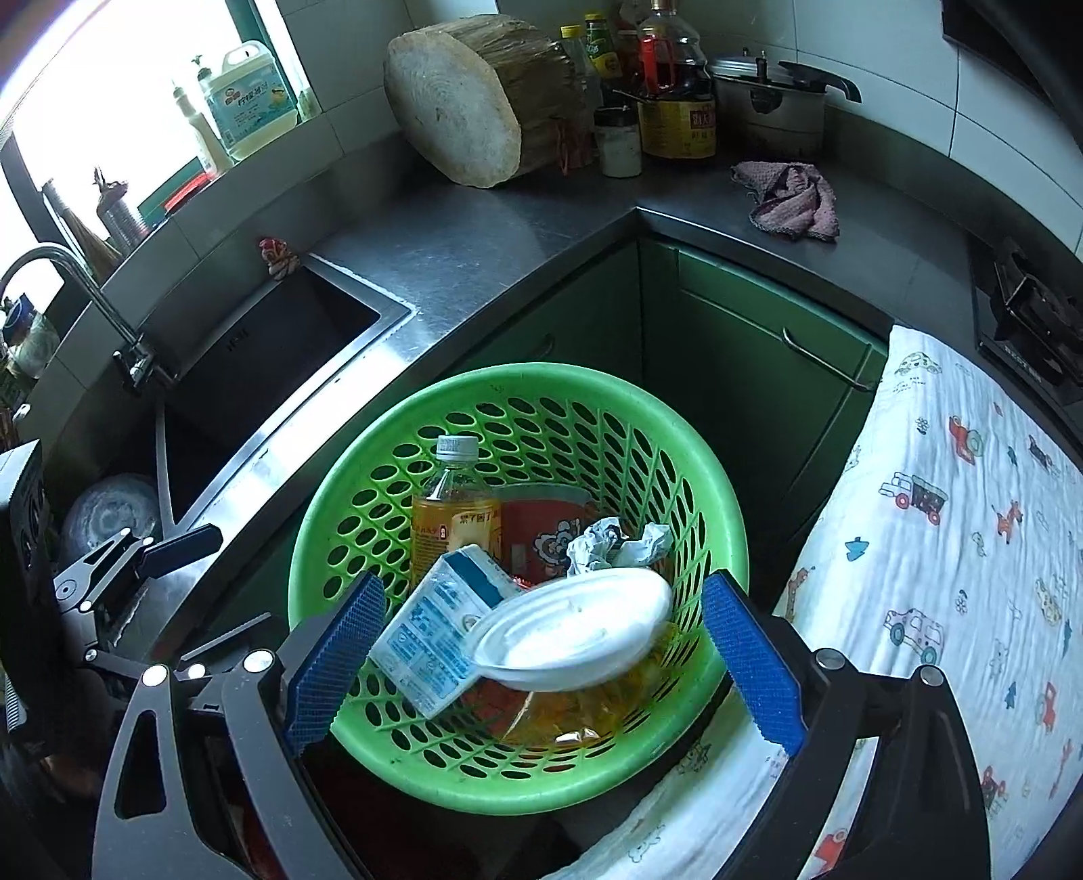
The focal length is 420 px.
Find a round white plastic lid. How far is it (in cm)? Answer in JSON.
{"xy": [453, 447], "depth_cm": 28.2}
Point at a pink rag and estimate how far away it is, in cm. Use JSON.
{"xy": [795, 197], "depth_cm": 35.8}
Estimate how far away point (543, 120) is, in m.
0.37
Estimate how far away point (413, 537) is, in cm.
27.9
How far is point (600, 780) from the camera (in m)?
0.14
